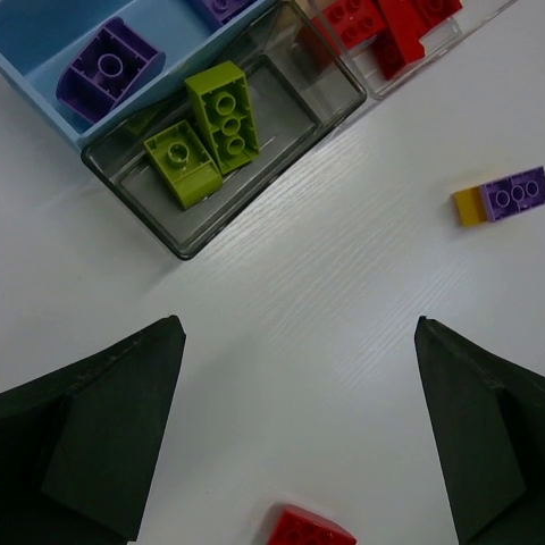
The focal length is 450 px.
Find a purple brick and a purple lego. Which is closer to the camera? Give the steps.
Purple brick: at (216, 17), depth ≈ 29.7 cm
Purple lego: at (117, 61), depth ≈ 25.7 cm
Depths: 25.7 < 29.7
Answer: purple lego
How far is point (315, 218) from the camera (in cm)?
34.2
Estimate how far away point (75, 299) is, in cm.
28.7
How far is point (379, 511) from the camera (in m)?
0.357
